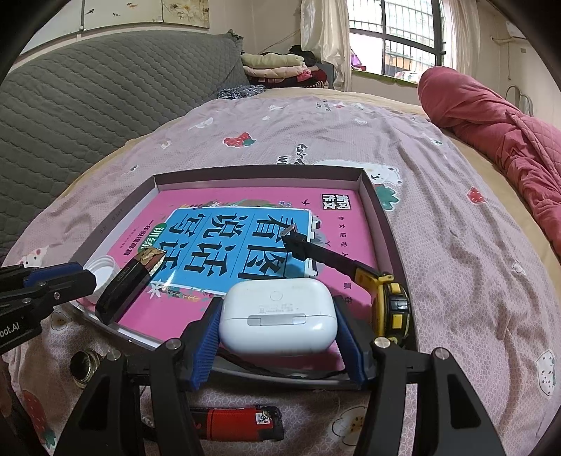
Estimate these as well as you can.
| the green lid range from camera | no green lid in this image |
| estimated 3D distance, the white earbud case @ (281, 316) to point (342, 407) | 69 millimeters |
